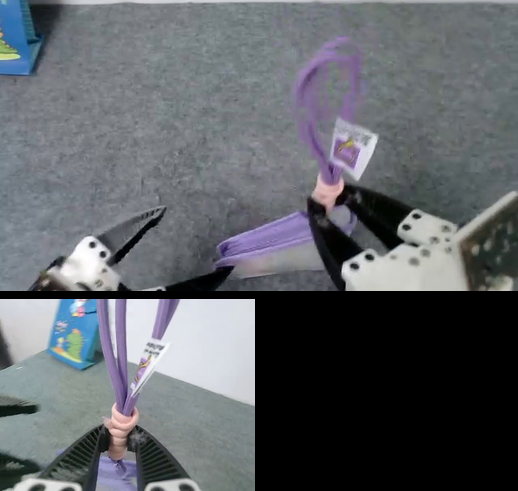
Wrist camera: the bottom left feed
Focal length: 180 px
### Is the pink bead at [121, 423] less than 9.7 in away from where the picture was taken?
Yes

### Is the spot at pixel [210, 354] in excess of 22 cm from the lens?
Yes

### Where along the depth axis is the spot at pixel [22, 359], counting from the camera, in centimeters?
110.6 cm from the camera.

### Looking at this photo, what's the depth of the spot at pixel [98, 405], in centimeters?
Around 52.5 cm.

